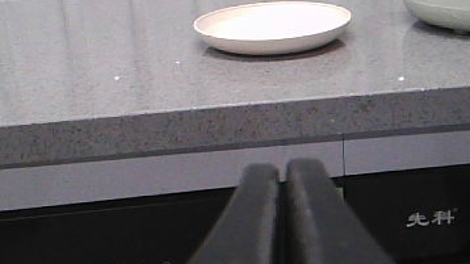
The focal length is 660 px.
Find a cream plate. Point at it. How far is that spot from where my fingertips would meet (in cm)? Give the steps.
Where the fingertips would meet: pixel (280, 206), depth ≈ 12.0 cm
Cream plate: pixel (265, 26), depth ≈ 85.4 cm
Forward = object depth - fingertip depth = 85.4 - 12.0 = 73.4 cm
Right of the fingertips ≈ -1.8 cm
Down from the fingertips ≈ -5.1 cm
Straight-line distance = sqrt(forward^2 + right^2 + down^2) = sqrt(73.4^2 + (-1.8)^2 + (-5.1)^2) = 73.6 cm
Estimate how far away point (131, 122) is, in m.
0.60
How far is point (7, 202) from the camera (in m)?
0.61
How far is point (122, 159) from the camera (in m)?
0.61
